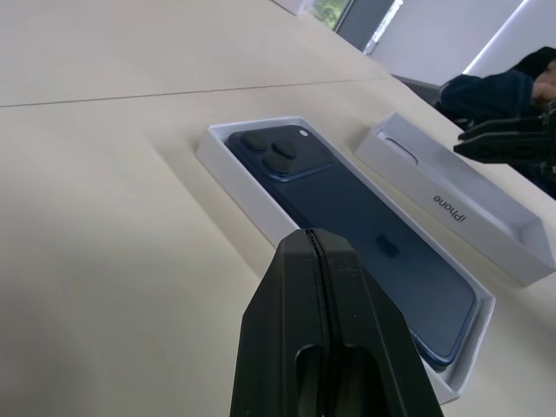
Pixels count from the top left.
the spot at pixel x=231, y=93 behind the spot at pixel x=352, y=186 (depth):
5 cm
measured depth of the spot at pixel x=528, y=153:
28 cm
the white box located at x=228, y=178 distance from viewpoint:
18 cm
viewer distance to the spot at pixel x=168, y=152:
18 cm
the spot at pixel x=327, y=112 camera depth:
34 cm
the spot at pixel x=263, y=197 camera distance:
17 cm
